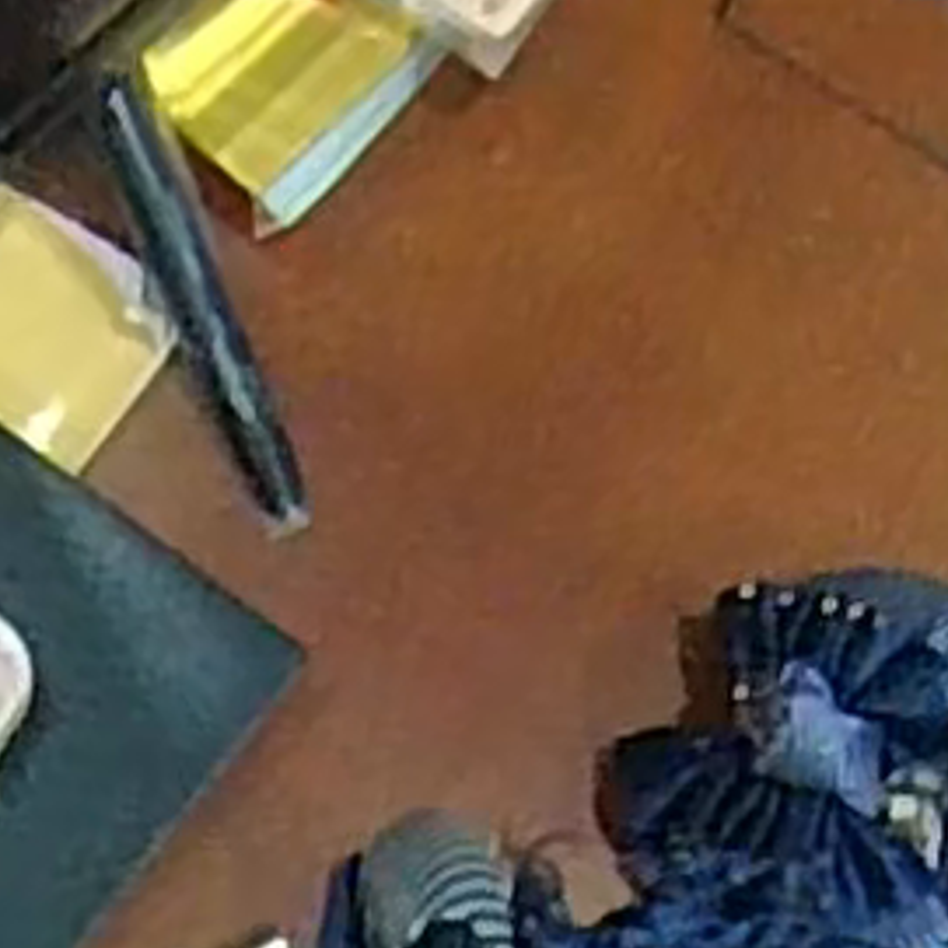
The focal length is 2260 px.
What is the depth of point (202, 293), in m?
0.557
